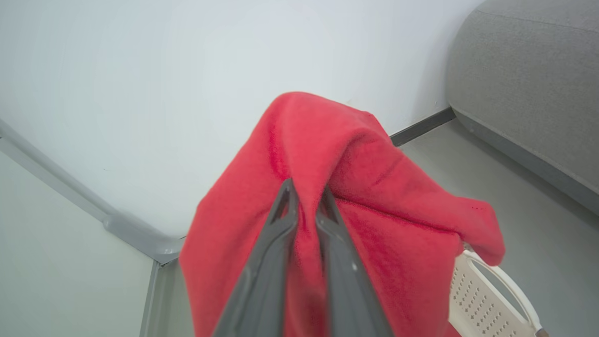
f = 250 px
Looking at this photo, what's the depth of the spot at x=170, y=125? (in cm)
About 50.8 cm from the camera.

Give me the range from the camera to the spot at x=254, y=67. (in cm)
Around 49.0 cm.

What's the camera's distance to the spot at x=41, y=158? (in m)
The camera is 0.462 m from the spot at x=41, y=158.

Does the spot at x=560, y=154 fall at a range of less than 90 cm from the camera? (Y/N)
Y

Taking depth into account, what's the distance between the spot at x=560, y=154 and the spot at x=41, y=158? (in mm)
I get 948 mm.

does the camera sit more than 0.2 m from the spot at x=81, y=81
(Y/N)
Y

